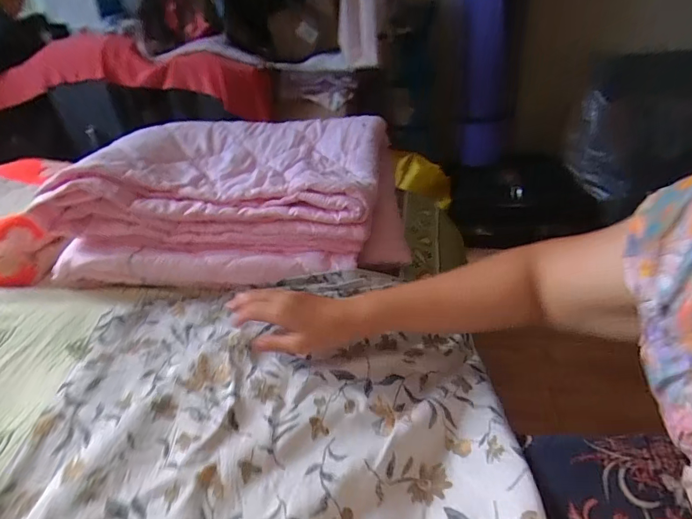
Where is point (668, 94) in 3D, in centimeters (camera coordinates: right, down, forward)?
(102.3, -52.2, 122.5)

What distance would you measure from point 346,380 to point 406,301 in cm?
11.7

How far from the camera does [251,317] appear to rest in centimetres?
45.1

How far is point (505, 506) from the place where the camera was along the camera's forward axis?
325mm

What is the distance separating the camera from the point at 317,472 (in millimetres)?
370

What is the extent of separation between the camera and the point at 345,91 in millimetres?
1305

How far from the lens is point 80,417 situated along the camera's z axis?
426 millimetres

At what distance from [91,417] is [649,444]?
0.575m

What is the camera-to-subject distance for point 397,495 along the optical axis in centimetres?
36.8

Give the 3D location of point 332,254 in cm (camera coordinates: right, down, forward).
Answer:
(-2.0, -0.8, 57.1)

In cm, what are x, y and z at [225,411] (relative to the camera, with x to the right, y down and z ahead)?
(-13.1, 16.4, 41.9)

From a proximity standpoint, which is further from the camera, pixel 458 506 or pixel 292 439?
pixel 292 439

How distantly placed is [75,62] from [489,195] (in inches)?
56.89

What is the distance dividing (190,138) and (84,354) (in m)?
0.441

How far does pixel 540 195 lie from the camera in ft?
4.524

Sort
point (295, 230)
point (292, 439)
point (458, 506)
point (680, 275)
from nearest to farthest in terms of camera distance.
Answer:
1. point (680, 275)
2. point (458, 506)
3. point (292, 439)
4. point (295, 230)

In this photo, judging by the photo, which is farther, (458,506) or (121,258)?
(121,258)

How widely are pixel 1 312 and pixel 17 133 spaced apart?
1.223m

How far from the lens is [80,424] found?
1.379 feet

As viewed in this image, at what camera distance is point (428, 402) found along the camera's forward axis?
42.5 cm

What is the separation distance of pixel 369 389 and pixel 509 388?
776 mm

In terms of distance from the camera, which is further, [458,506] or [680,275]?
[458,506]

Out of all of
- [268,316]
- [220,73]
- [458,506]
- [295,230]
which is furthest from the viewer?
[220,73]
